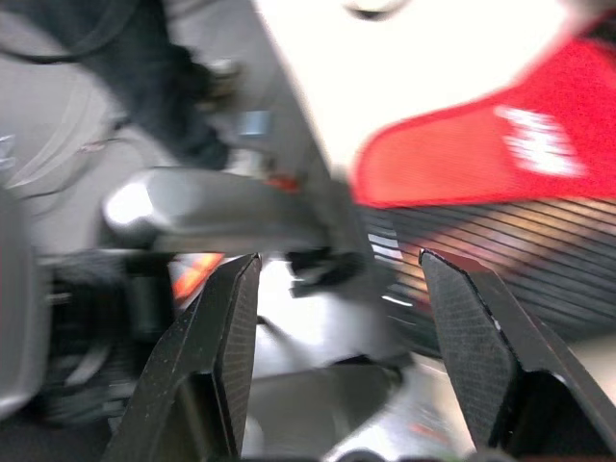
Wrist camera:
Is distance camera to the surface at [301, 322] smaller than 200 cm?
a: Yes
b: No

a: Yes

How much is the distance from the surface at [521, 357] to the surface at [115, 286]?
a: 56 cm
b: 29 cm

b: 29 cm

Of the two, the surface at [115, 286] and the surface at [540, 194], which one is farther back?
a: the surface at [115, 286]
b: the surface at [540, 194]

a: the surface at [115, 286]

Let me know the depth of the surface at [607, 232].
a: 13 cm
b: 2 cm
c: 4 cm
d: 7 cm

a: 13 cm

Would you say the surface at [187, 350] or the surface at [143, 200] is farther from the camera?
a: the surface at [143, 200]
b: the surface at [187, 350]

a: the surface at [143, 200]

Would you say the surface at [521, 357] sits under 8.6 cm away from the camera?
a: No
b: Yes

b: Yes

Measure the straight-line distance from the surface at [607, 232] to the surface at [143, 200].
a: 9 cm
b: 17 cm
c: 34 cm
d: 5 cm

c: 34 cm

